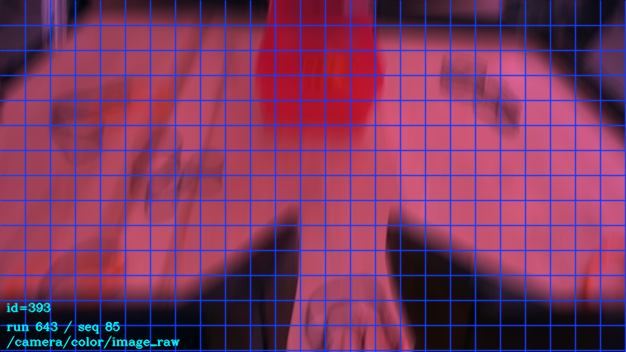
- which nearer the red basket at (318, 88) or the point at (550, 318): the point at (550, 318)
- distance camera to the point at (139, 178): 0.28 metres
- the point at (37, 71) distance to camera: 0.37 metres
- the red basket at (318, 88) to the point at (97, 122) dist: 0.23 metres
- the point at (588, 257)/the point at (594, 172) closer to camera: the point at (588, 257)
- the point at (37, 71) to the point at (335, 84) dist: 0.35 metres
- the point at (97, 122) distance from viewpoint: 0.32 metres
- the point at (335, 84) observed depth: 0.29 metres
